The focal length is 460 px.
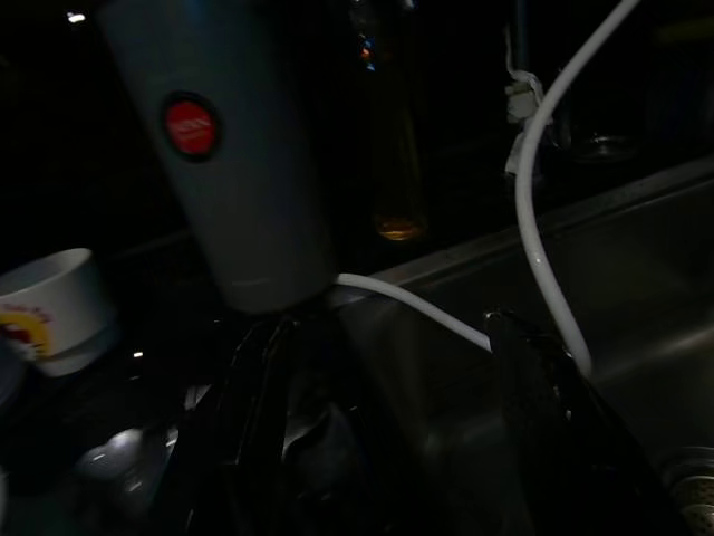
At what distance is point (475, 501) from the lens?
1.371ft

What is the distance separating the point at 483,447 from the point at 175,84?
0.42 meters

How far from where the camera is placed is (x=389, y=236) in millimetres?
462

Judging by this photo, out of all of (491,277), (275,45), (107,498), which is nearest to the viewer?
(107,498)

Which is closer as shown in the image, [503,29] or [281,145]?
[281,145]

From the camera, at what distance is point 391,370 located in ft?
1.28

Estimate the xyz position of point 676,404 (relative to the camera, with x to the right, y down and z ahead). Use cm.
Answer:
(32.5, 14.2, 46.6)

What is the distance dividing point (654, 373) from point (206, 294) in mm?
482

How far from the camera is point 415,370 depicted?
16.18 inches

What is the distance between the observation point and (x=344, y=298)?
1.345 ft

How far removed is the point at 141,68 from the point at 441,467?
415 mm

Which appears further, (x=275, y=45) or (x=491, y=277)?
(x=491, y=277)

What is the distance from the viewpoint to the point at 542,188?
48.4cm

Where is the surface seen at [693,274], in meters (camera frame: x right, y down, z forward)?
(0.371, 0.009, 0.504)

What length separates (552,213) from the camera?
45.5cm

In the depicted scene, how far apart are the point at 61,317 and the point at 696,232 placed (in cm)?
60.4

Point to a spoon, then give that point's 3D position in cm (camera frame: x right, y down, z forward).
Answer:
(112,469), at (-12.7, 10.4, 23.2)

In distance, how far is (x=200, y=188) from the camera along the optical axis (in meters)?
0.33
